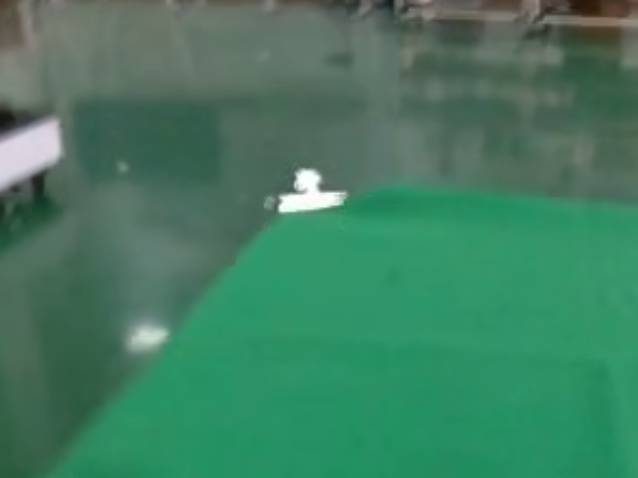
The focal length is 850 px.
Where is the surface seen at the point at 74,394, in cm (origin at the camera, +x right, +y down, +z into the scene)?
(-52.9, 34.2, 189.0)

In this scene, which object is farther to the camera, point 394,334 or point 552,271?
point 552,271

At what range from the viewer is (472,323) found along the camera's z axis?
1.893ft

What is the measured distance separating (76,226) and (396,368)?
2445mm

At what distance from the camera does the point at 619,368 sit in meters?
0.514

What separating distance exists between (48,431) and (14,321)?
1.784 ft

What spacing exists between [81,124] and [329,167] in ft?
4.038

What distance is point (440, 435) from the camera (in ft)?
1.495

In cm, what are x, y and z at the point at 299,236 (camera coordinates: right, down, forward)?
(-1.5, -0.1, 72.8)

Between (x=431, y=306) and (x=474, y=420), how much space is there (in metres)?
0.147

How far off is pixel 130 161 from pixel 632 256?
2902 millimetres

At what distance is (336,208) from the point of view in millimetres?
786

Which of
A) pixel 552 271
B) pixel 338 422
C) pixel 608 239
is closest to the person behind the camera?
pixel 338 422

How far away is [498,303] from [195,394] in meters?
0.229

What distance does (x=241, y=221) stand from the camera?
9.236ft

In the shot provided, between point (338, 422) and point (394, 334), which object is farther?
point (394, 334)

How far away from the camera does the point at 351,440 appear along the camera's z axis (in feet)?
1.500

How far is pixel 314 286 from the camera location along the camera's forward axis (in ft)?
2.089

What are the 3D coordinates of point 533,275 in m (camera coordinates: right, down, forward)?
(0.166, 0.029, 0.646)

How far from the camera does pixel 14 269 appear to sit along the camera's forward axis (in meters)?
2.512

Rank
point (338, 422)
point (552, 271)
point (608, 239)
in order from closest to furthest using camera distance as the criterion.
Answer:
point (338, 422) < point (552, 271) < point (608, 239)

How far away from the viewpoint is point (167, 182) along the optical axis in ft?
10.425
